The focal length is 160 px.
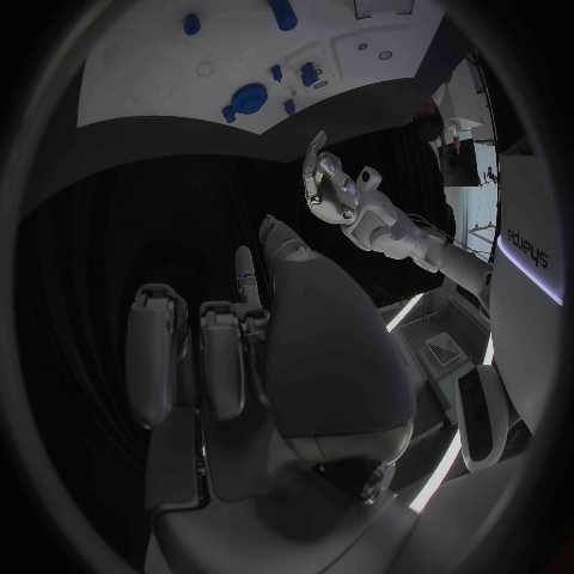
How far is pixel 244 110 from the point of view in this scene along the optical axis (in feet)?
0.682

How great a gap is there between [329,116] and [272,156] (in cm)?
30.1

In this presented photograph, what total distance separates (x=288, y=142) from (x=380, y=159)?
0.885 meters

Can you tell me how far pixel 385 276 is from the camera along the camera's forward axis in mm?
1165

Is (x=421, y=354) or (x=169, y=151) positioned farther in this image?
(x=421, y=354)

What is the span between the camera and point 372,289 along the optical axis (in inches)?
47.40

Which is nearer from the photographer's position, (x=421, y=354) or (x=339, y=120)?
(x=339, y=120)

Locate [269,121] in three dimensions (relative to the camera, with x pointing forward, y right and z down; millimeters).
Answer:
(306, -33, -317)

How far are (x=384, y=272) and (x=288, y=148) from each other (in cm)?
105.4

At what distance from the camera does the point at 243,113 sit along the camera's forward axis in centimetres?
21.3

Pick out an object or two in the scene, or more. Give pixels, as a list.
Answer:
- board [133,61]

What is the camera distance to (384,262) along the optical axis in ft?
3.703

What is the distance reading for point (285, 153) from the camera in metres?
0.621

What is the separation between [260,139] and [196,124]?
23.2cm

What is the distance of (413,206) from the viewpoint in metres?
0.992

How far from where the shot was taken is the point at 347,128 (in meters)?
0.454

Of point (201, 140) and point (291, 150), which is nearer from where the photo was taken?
point (201, 140)

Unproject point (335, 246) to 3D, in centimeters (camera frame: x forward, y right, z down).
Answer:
(110.7, 37.5, -22.8)
